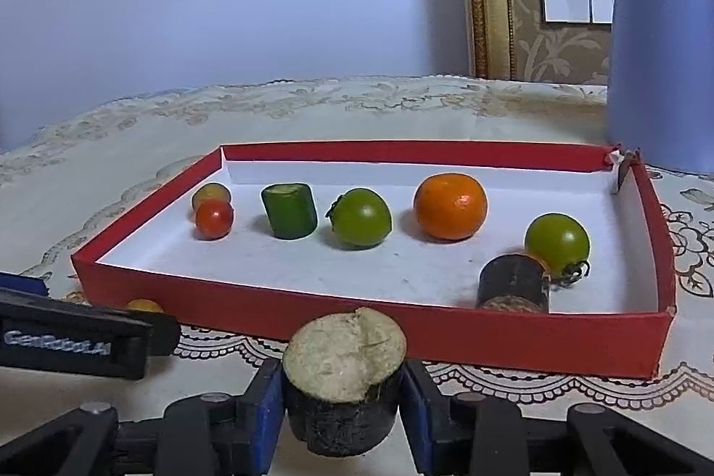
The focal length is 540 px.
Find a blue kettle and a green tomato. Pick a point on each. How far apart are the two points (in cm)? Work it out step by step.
Blue kettle: at (692, 84), depth ≈ 34.4 cm
Green tomato: at (361, 218), depth ≈ 31.1 cm
Difference in the image plane ≈ 28.3 cm
Depth difference = 34.4 - 31.1 = 3.3 cm
Distance = sqrt(difference in the image plane^2 + depth difference^2) = sqrt(28.3^2 + 3.3^2) = 28.5 cm
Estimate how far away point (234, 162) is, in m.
0.44
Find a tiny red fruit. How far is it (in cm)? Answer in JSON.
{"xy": [216, 215], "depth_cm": 35.1}
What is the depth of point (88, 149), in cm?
62.9
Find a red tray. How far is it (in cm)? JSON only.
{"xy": [273, 300], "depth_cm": 24.1}
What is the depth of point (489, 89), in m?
0.64
